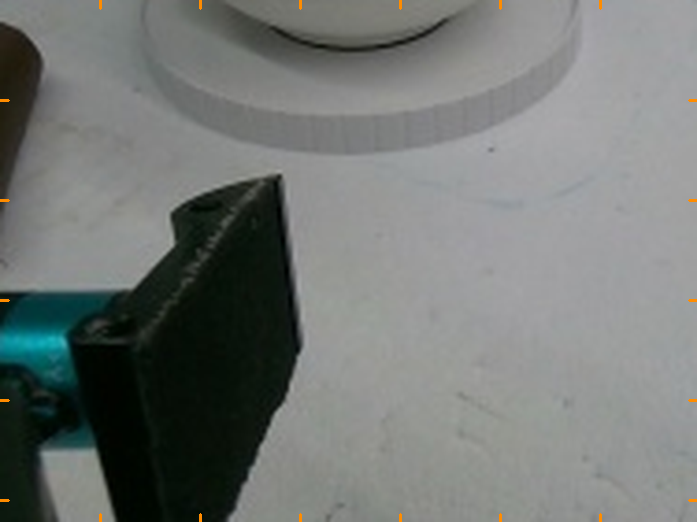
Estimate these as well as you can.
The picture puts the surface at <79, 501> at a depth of 190 mm.
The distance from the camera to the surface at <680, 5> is 316 mm.
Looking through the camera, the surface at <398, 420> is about 194 mm away.
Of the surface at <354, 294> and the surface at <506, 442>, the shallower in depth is the surface at <506, 442>.
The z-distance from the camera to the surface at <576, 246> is 228 mm.
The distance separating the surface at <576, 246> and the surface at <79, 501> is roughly 141 mm.
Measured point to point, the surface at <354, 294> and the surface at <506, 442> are 62 mm apart.
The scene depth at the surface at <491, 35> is 288 mm.
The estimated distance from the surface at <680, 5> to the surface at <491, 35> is 93 mm.
